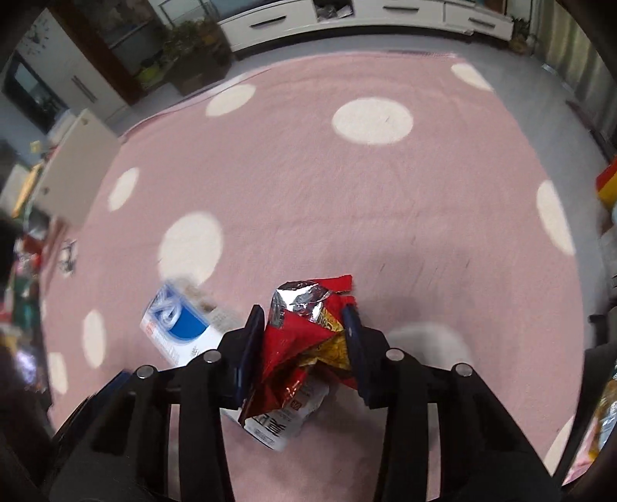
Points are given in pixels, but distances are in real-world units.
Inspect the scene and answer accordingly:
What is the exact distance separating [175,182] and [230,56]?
1.599 meters

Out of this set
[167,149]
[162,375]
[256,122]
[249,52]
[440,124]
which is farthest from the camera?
[249,52]

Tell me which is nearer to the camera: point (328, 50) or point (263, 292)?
point (263, 292)

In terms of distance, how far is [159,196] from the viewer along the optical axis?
0.710ft

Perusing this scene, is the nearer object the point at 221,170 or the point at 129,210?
the point at 221,170

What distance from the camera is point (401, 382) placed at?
0.204 feet

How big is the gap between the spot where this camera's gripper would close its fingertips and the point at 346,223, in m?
0.065

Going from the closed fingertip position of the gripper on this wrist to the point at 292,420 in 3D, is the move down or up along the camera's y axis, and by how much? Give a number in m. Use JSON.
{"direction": "down", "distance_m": 0.059}

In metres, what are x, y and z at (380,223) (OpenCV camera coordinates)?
(0.048, -0.017, 0.149)

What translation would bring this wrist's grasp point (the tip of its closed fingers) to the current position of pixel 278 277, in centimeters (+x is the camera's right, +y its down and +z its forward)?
(-1.9, -1.9, 2.3)

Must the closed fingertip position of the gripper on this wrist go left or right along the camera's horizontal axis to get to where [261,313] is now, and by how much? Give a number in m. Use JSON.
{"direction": "left", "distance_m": 0.022}

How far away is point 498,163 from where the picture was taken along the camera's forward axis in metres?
0.141

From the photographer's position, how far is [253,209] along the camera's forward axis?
17.7 cm

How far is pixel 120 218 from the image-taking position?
229 millimetres

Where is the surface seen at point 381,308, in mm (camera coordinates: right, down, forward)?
(44, 34, 131)

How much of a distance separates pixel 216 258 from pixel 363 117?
0.174 metres

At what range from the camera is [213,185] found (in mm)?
198

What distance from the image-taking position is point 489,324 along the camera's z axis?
0.358 feet

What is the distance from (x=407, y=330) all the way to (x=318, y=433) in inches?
3.25

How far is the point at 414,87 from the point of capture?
189 mm

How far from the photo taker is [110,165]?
304 mm

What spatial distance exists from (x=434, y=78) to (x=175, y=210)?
0.316m

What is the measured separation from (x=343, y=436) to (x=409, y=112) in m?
0.258

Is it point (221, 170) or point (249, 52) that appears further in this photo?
point (249, 52)

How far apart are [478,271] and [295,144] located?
17.3 cm

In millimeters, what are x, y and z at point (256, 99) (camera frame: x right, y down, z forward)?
(-59, -178, 236)

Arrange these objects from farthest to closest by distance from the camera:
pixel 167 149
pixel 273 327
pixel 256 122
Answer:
pixel 167 149 > pixel 256 122 > pixel 273 327
